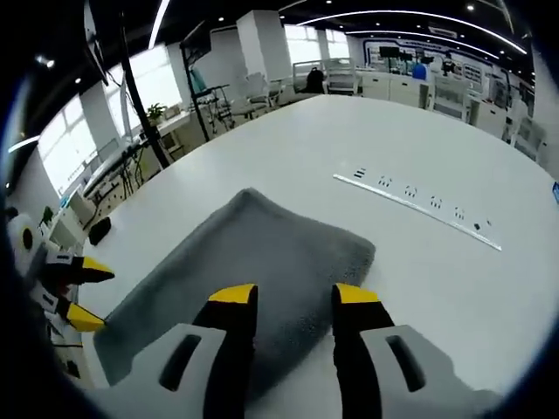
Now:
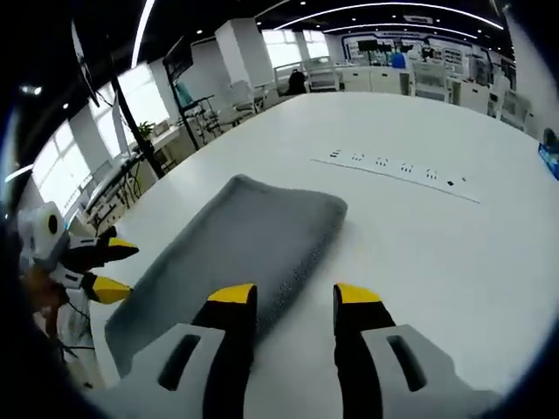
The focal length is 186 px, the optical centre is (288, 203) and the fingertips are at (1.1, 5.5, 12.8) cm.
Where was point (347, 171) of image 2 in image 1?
[373, 198]
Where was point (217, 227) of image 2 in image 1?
[221, 247]
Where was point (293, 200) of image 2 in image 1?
[311, 233]
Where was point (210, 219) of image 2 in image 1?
[213, 239]
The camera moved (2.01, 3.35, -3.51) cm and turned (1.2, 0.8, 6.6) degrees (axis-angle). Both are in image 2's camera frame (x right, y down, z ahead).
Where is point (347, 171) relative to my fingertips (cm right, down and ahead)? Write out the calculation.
Match in image 1: (373, 198)
Lens distortion: too large to triangulate
Estimated depth ≈ 26.6 cm
Right of the camera ≈ 8.8 cm
Down from the camera ≈ -4.9 cm
From the fingertips = (right, down, depth) - fingertips = (8.8, -4.9, 26.6) - (1.1, 5.5, 12.8) = (7.7, -10.4, 13.8) cm
Is that point where the fingertips would close? no
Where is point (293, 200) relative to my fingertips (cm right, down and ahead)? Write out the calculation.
Match in image 1: (311, 233)
Lens distortion: small
With the camera's turn undone = (311, 233) rotated by (-1.2, -0.8, -6.6) degrees = (312, 234)
Shift in y = 234 - 200 = 34 px
Pixels from centre = 234 - 203 = 31 px
Depth = (focal length · move down - pixels from centre · move ahead) / shift = (186 · 3.35 - 31 · (-3.51)) / 34 = (623.1 - (-108.81)) / 34 = 731.91 / 34 = 21.5 cm
Right of the camera = (x - centre x) · depth / focal length = (293 - 288) · 21.5 / 186 = 0.6 cm
Down from the camera = (y - centre y) · depth / focal length = (200 - 203) · 21.5 / 186 = -0.3 cm
From the fingertips = (right, down, depth) - fingertips = (0.6, -0.3, 21.5) - (1.1, 5.5, 12.8) = (-0.5, -5.8, 8.7) cm
Is that point where the fingertips would close? no
